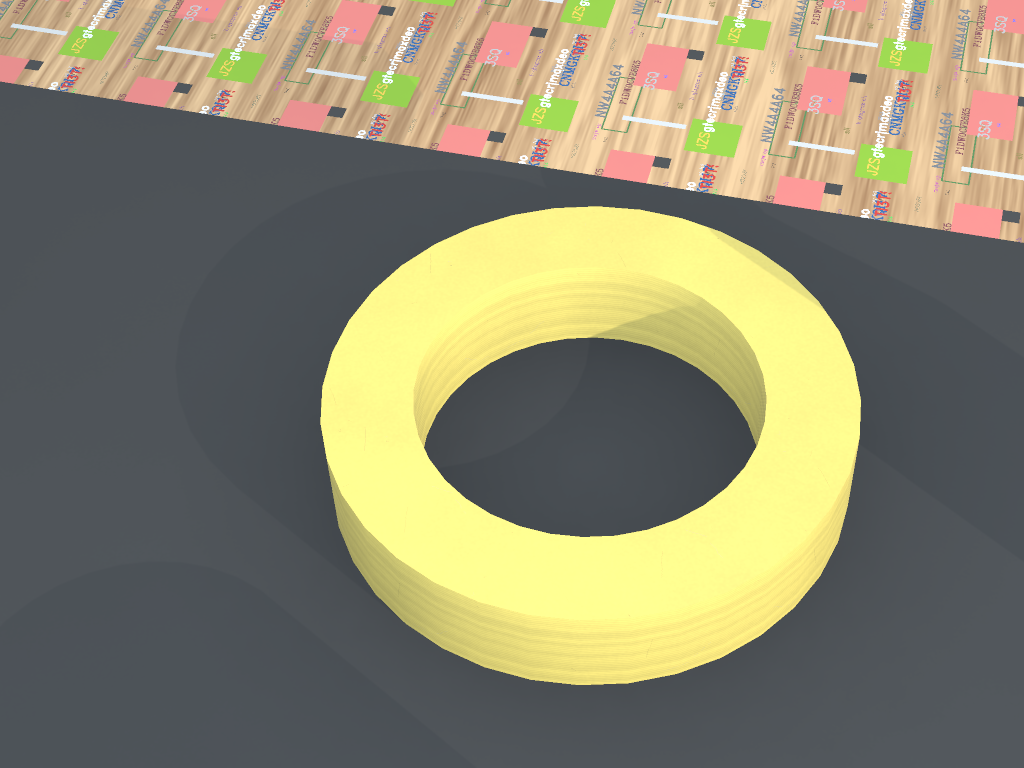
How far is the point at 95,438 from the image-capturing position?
1.392 ft

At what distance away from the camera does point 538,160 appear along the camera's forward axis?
1.63 meters

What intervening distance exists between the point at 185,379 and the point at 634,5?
1.40 meters

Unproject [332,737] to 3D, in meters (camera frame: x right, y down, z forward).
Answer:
(-0.036, 0.071, 0.371)

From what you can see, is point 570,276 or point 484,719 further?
point 570,276

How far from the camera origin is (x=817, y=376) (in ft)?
1.30

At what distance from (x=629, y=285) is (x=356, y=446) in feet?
0.26

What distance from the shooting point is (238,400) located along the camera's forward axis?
430 mm

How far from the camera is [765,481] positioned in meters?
0.38

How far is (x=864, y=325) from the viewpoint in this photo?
17.29 inches

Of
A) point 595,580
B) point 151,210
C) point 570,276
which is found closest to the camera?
point 595,580

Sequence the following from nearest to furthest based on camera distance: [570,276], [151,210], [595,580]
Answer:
[595,580], [570,276], [151,210]

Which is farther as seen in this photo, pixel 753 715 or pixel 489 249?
pixel 489 249

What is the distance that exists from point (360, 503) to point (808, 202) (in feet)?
4.12

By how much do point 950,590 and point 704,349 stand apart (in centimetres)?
7.9

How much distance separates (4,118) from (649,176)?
1152mm

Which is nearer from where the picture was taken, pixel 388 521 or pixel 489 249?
pixel 388 521

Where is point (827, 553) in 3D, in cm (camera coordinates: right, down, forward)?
(6.7, 3.6, 39.1)

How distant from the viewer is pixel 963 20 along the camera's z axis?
174.1 centimetres

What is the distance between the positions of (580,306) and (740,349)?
0.137 feet

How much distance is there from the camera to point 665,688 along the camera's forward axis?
0.38 meters

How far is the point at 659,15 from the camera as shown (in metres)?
1.76

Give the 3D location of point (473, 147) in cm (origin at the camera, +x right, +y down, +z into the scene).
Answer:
(-3.4, -21.2, 164.8)
